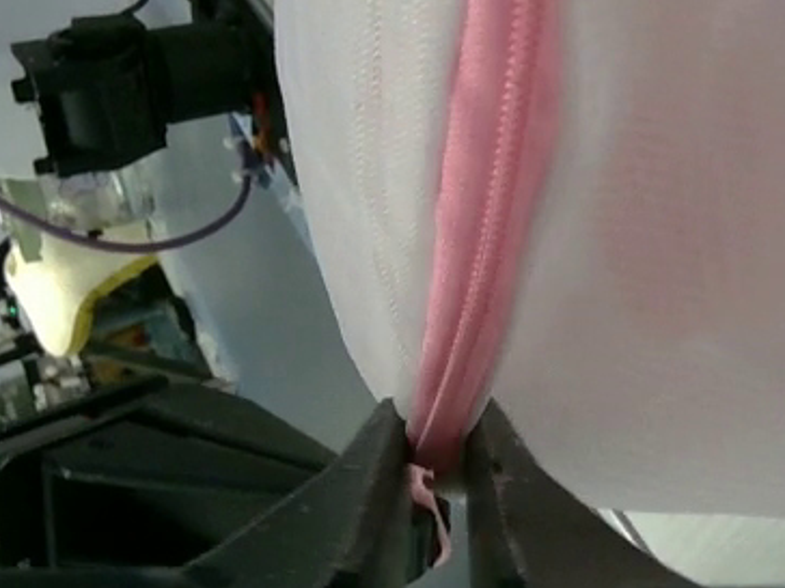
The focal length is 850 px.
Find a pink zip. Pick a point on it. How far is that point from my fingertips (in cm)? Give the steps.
Where the fingertips would meet: at (438, 412), depth: about 14.9 cm
Pink zip: at (499, 98), depth: about 10.8 cm
Ahead = object depth - fingertip depth = 10.8 - 14.9 = -4.1 cm
Right of the fingertips: about 0.9 cm
Down from the fingertips: about -4.6 cm
Total distance = sqrt(ahead^2 + right^2 + down^2) = sqrt((-4.1)^2 + 0.9^2 + (-4.6)^2) = 6.2 cm
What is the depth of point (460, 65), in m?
0.107
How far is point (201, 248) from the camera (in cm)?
89.6
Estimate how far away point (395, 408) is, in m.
0.131
